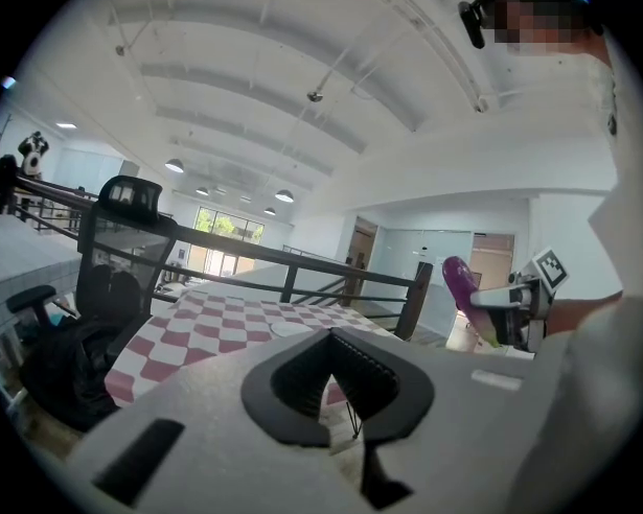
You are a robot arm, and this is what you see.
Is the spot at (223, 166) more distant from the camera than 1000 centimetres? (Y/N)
N.
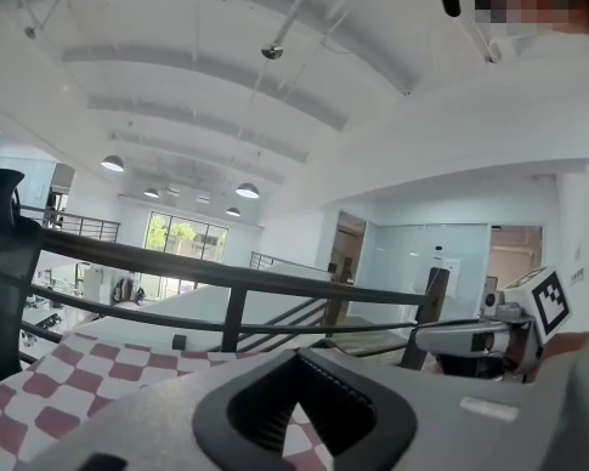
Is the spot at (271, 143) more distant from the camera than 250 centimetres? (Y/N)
Y.
